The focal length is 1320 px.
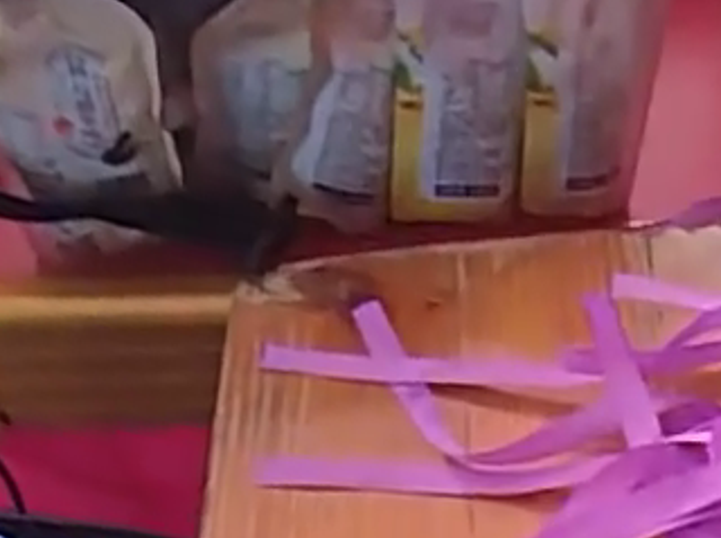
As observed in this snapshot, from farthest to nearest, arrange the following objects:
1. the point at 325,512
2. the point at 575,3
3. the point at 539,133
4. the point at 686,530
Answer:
the point at 539,133 > the point at 575,3 > the point at 325,512 > the point at 686,530

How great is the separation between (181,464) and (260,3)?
193 millimetres

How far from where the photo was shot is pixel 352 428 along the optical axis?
406 millimetres

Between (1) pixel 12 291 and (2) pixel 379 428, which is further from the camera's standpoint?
(1) pixel 12 291

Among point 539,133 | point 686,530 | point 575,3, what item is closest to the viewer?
point 686,530

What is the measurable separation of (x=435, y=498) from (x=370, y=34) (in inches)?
6.98

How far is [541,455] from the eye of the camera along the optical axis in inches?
14.97

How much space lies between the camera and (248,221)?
20.83 inches

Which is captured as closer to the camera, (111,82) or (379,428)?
(379,428)

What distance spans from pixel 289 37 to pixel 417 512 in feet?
0.65

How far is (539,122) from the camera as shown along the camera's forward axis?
507 mm

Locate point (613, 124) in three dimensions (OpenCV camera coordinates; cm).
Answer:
(9.9, -5.7, 51.0)

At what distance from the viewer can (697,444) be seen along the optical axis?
34.0cm

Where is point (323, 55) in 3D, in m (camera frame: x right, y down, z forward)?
(-0.014, -0.080, 0.497)

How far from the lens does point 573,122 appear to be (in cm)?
50.7

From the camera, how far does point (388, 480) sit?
0.39m

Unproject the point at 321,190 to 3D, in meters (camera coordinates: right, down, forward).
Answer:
(-0.015, -0.032, 0.533)

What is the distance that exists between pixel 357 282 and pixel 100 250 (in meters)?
0.14

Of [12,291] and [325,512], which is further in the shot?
[12,291]

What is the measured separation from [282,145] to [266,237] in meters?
0.04

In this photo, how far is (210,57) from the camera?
0.50 metres

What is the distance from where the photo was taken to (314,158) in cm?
52.4

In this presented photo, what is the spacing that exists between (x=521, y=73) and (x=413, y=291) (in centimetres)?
10.0
